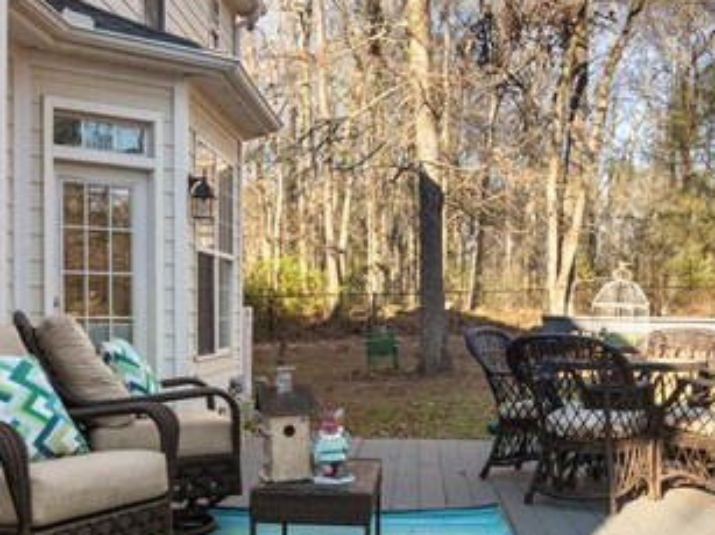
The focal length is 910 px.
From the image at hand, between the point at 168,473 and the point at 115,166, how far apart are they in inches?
136

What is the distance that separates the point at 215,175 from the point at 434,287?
13.7 ft

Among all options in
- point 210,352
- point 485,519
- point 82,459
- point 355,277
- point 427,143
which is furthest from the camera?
point 355,277

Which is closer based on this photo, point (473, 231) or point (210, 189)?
point (210, 189)

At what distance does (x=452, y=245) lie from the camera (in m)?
24.2

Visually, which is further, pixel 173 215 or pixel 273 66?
pixel 273 66

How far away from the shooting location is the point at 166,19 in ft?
29.1

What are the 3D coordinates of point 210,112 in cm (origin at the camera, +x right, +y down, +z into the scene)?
(-121, -127, 759)

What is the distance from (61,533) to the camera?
2.60m

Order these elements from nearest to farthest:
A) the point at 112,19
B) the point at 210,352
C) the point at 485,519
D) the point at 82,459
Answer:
the point at 82,459 < the point at 485,519 < the point at 112,19 < the point at 210,352

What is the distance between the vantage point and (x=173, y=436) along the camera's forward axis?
3250 mm

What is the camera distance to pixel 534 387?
456cm

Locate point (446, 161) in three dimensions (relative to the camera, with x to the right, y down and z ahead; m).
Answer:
(1.04, -1.24, 10.73)

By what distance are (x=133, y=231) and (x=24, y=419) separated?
10.9ft

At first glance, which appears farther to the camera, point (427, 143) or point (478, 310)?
point (478, 310)

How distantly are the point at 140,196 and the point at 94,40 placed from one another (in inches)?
43.7

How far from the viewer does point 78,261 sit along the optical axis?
6.09 metres

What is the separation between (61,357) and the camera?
3695 mm

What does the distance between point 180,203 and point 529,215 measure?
14.4m

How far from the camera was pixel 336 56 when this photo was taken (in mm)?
9663

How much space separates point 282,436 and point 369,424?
4.96 meters

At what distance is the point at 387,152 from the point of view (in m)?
15.2

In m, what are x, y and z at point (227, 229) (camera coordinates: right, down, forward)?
(-1.22, -0.36, 8.59)
